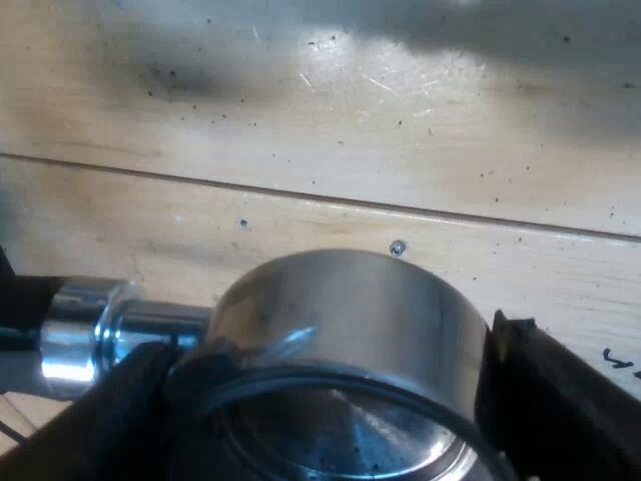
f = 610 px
Prompt: What's the depth of the round shiny metal holder at (351, 311) in this frame? [cm]
Response: 9.8 centimetres

Prompt: I wonder if the surface at (521, 137) is further away from the camera than the surface at (12, 128). Answer yes or no.
Response: no

Prompt: Checking: how far is the surface at (264, 360) from my camera right now? [cm]
Response: 8.9 centimetres

Prompt: From the camera, how far is the surface at (519, 258)? [cm]
Response: 21.4 centimetres

Prompt: How far is the surface at (195, 21) from me, looking through this camera? [cm]
Response: 21.5 centimetres

Prompt: Which is farther out, the surface at (444, 346) or the surface at (295, 239)?
Response: the surface at (295, 239)

Prompt: What is the direct line distance between the surface at (295, 239) and the surface at (195, 21)? [cm]
Response: 9.1 centimetres

